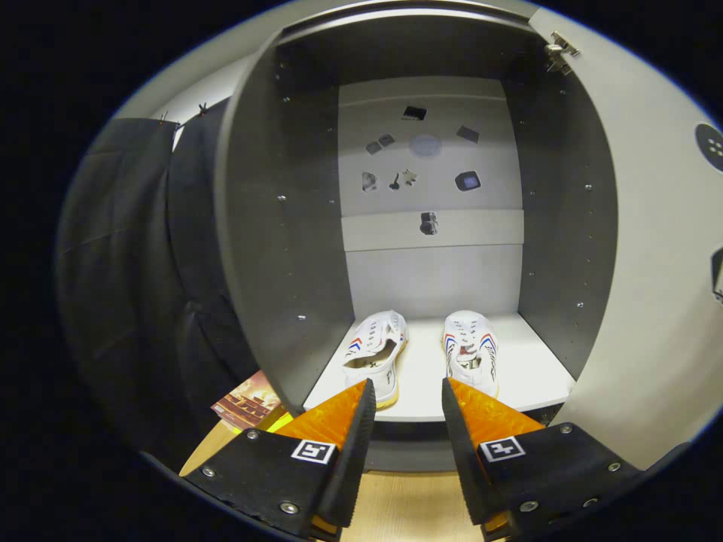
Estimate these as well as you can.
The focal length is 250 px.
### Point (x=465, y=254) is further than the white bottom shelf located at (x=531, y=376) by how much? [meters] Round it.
0.20 m

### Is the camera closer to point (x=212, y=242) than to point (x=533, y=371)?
No

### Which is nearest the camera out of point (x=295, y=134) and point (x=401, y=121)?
Point (x=295, y=134)

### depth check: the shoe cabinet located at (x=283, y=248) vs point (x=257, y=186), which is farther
The shoe cabinet located at (x=283, y=248)

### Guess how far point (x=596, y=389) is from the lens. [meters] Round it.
0.13 m

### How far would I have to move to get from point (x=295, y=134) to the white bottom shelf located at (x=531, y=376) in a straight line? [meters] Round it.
0.49 m

